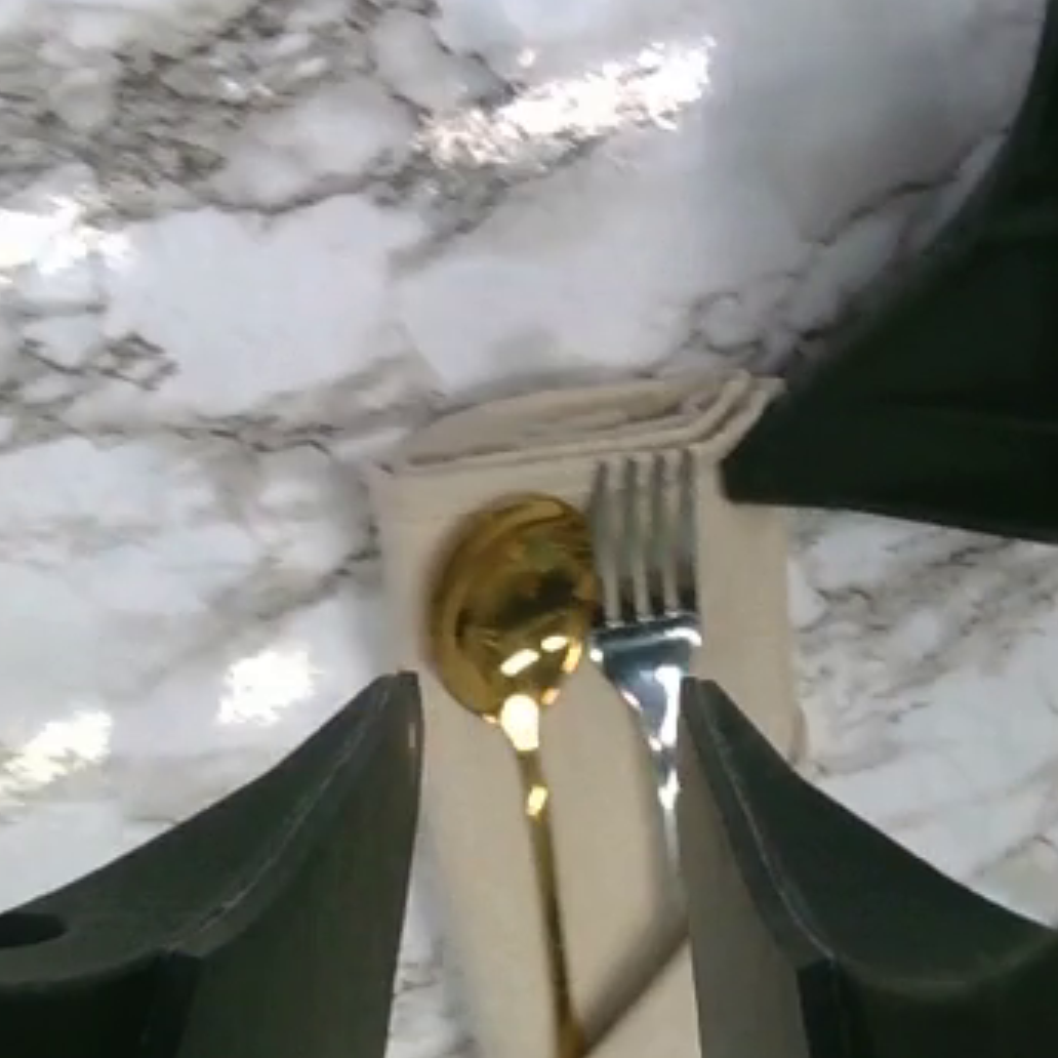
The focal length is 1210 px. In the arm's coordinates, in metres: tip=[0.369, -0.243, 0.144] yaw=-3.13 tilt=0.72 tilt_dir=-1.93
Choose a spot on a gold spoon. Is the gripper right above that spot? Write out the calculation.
Gold spoon: pixel (512, 607)
Where the gripper would land: (406, 531)
Gap right in the picture ~ 0.021 m
Gap up in the picture ~ -0.016 m
Picture right, in the arm's axes = (cos(yaw), sin(yaw)) = (cos(-3.13), sin(-3.13)) = (-1.000, -0.012)
Picture up, in the arm's axes = (-sin(yaw), cos(yaw)) = (0.012, -1.000)
Move = gap right * picture right + gap up * picture up = 0.021 * (-1.000, -0.012) + (-0.016) * (0.012, -1.000) = (-0.021, 0.016) m
Target = tip + move = (0.369, -0.243) + (-0.021, 0.016) = (0.348, -0.227) m
Length of the move = sqrt((-0.021)**2 + 0.016**2) = 0.026 m
Lined up (within 0.02 m)? 0.026 >= 0.02, so no
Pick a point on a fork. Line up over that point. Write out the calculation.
Fork: pixel (641, 499)
Where the gripper would land: (406, 531)
Gap right in the picture ~ 0.052 m
Gap up in the picture ~ 0.003 m
Picture right, in the arm's axes = (cos(yaw), sin(yaw)) = (cos(-3.13), sin(-3.13)) = (-1.000, -0.012)
Picture up, in the arm's axes = (-sin(yaw), cos(yaw)) = (0.012, -1.000)
Move = gap right * picture right + gap up * picture up = 0.052 * (-1.000, -0.012) + 0.003 * (0.012, -1.000) = (-0.052, -0.004) m
Target = tip + move = (0.369, -0.243) + (-0.052, -0.004) = (0.317, -0.247) m
Length of the move = sqrt((-0.052)**2 + (-0.004)**2) = 0.052 m
Lined up to begin with (within 0.02 m)? 0.052 >= 0.02, so no
